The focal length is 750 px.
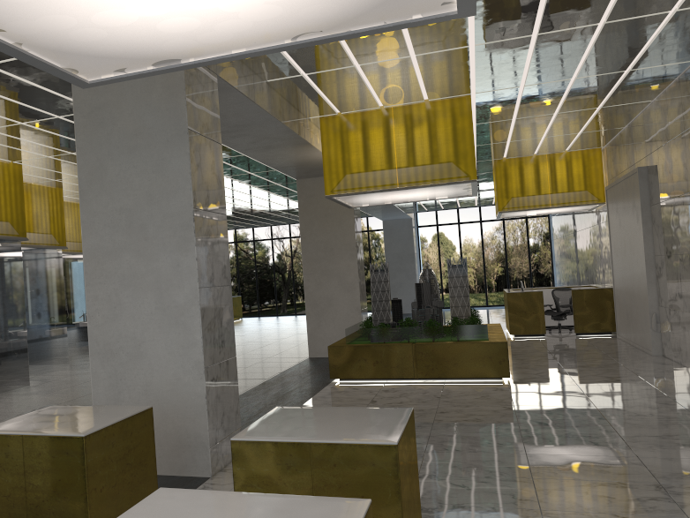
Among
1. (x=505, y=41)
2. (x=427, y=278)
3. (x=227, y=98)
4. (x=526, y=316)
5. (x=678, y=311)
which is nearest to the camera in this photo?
(x=227, y=98)

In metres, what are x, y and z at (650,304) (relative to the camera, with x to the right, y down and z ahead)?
(7.06, 1.10, 20.66)

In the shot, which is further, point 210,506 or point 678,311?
point 678,311

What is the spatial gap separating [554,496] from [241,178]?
18.7 metres

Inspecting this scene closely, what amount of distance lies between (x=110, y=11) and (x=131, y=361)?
581 cm

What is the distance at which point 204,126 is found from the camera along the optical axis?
32.6ft

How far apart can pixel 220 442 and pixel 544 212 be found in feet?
70.4

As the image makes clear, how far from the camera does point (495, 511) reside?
7998 millimetres

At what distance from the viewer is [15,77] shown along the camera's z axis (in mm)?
11215

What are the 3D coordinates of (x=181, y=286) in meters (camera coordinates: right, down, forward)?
(-2.01, 0.34, 9.30)

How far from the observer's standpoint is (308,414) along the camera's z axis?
7040 mm

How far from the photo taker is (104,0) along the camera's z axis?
14.3ft

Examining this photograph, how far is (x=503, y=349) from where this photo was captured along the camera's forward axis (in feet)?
55.1

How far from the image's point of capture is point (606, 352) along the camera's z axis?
21.7 m

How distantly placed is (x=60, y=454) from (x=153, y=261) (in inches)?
140

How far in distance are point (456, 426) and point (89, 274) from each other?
6.11 m

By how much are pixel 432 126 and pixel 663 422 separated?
7.20 metres

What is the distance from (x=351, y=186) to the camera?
668 inches

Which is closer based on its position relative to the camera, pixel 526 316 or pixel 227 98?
pixel 227 98

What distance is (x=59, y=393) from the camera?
16.9 metres

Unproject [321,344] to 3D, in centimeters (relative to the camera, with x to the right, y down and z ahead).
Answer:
(-72, 255, 2302)

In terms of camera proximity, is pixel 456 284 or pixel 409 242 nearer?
pixel 456 284

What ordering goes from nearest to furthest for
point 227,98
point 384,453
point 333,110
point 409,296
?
point 384,453 → point 227,98 → point 333,110 → point 409,296
